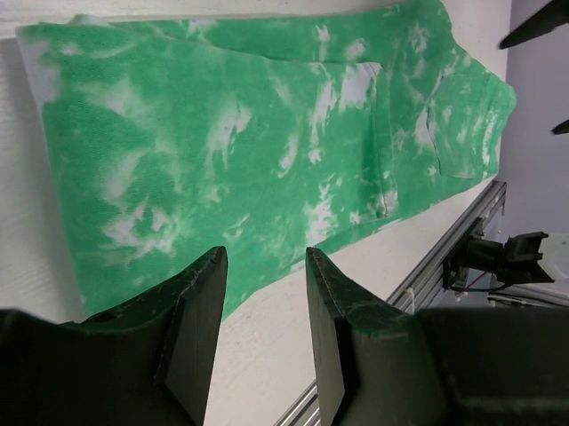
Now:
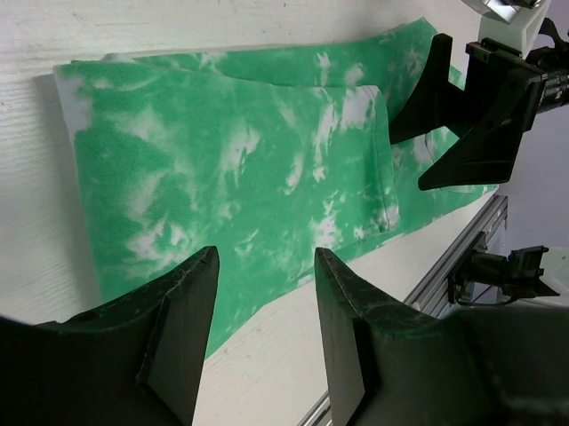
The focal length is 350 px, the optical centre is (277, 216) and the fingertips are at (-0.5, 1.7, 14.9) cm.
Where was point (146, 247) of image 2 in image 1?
[125, 232]
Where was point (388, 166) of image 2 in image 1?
[388, 149]
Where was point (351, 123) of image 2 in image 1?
[350, 102]
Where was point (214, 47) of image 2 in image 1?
[203, 14]
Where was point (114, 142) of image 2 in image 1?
[86, 116]
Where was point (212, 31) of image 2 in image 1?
out of view
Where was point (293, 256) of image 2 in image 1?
[286, 242]
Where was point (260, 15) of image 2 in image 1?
out of view
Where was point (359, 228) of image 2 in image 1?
[355, 213]
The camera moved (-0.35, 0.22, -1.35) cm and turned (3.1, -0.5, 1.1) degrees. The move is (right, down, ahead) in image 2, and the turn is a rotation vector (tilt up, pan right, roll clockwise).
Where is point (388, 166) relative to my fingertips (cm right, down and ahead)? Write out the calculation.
Match in image 1: (388, 149)
Lens distortion: small
Corrected for the turn = (388, 149) rotated by (-3.1, 0.5, -1.1) degrees = (389, 166)
Shift in x = 389 − 388 = 1 px, too small to triangulate
Depth ≈ 35.9 cm
Right of the camera = (x − centre x) × depth / focal length = (388 − 277) × 35.9 / 350 = 11.4 cm
Down from the camera = (y − centre y) × depth / focal length = (166 − 216) × 35.9 / 350 = -5.1 cm
Offset = (right, down, depth) − fingertips = (11.4, -5.1, 35.9) − (-0.5, 1.7, 14.9) = (11.9, -6.8, 21.0) cm
Is that point where the fingertips would close? no
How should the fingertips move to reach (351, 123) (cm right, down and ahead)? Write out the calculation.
Match in image 1: (350, 102)
Lens distortion: small
Corrected for the turn = (350, 102) rotated by (-3.1, 0.5, -1.1) degrees = (350, 121)
Shift in y = 121 − 123 = -2 px, too small to triangulate
Depth ≈ 32.4 cm
Right of the camera = (x − centre x) × depth / focal length = (351 − 277) × 32.4 / 350 = 6.9 cm
Down from the camera = (y − centre y) × depth / focal length = (123 − 216) × 32.4 / 350 = -8.6 cm
Offset = (right, down, depth) − fingertips = (6.9, -8.6, 32.4) − (-0.5, 1.7, 14.9) = (7.4, -10.3, 17.5) cm
Is that point where the fingertips would close? no
